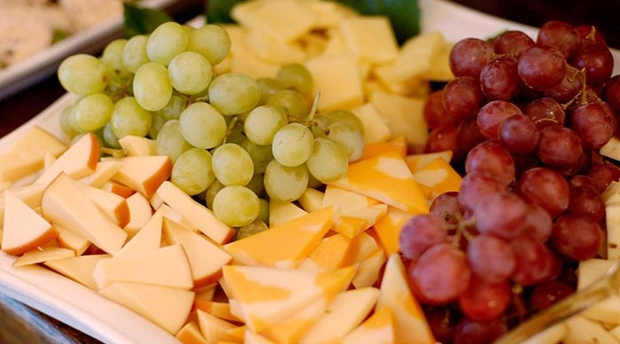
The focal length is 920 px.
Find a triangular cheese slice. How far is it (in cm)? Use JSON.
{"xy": [278, 292], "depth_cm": 35.7}
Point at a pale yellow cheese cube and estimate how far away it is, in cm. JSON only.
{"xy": [403, 117], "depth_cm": 50.0}
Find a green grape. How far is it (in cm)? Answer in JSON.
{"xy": [234, 93], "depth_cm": 41.0}
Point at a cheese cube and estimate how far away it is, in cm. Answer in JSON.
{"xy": [337, 82], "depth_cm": 49.6}
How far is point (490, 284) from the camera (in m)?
0.34
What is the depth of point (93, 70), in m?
0.44
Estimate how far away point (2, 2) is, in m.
0.57
